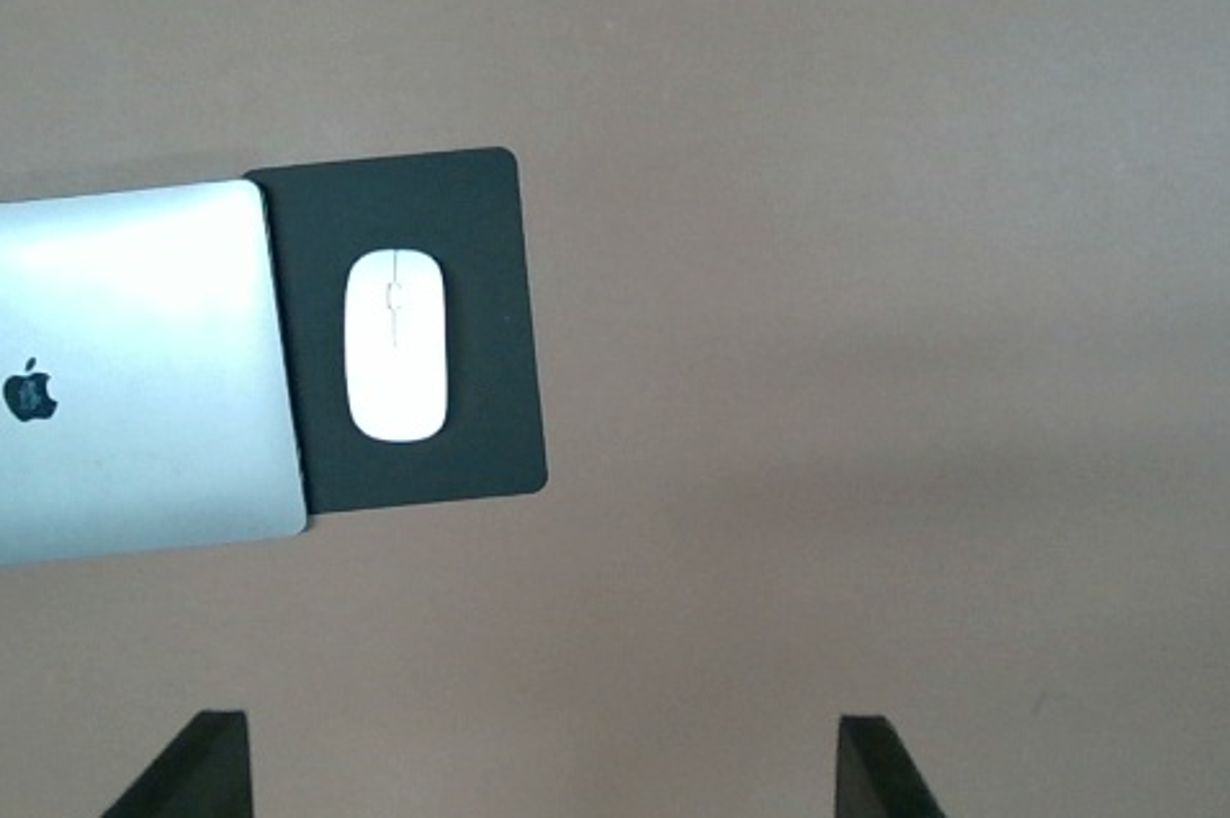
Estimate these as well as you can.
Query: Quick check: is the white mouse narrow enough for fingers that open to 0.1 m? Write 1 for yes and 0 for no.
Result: 1
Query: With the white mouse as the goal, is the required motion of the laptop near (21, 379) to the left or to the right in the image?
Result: Right
